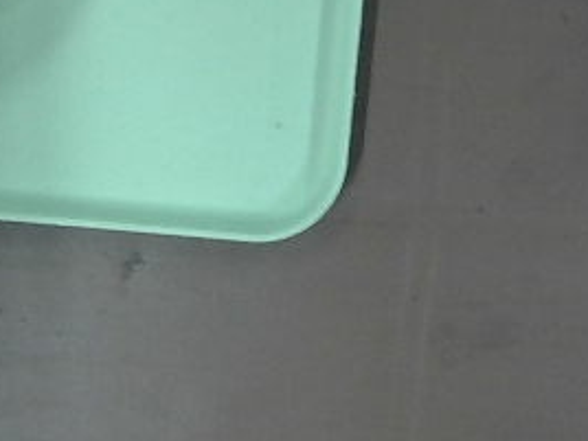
### what depth is point x=444, y=106 at
In cm, please. Tell me briefly.
The depth of point x=444, y=106 is 40.0 centimetres.

### How far back from the lens is point x=176, y=240 in cm? Tell me briefly.
Along the camera's viewing axis, point x=176, y=240 is 40.9 centimetres out.

### Give me the depth of point x=490, y=121. In cm, please. Tell me briefly.
The distance from the camera to point x=490, y=121 is 40.2 centimetres.

### Find the depth of point x=259, y=345. In cm, please. Tell me briefly.
In camera coordinates, point x=259, y=345 has a depth of 41.8 centimetres.

### what depth is point x=159, y=332 at
In cm, please. Tell me briefly.
Point x=159, y=332 has a depth from the camera of 41.5 centimetres.

### Find the distance between point x=389, y=174 and the camera. In cm, please. Tell me briefly.
By my estimate, point x=389, y=174 is 40.5 centimetres from the camera.

### What's the 3D distance point x=490, y=121 to point x=259, y=345 in cm? Answer in a sentence.
Measured point to point, point x=490, y=121 and point x=259, y=345 are 12.9 centimetres apart.

### Let me know whether point x=415, y=356 is farther from the camera than 80 centimetres. Write 1 for yes and 0 for no.
0

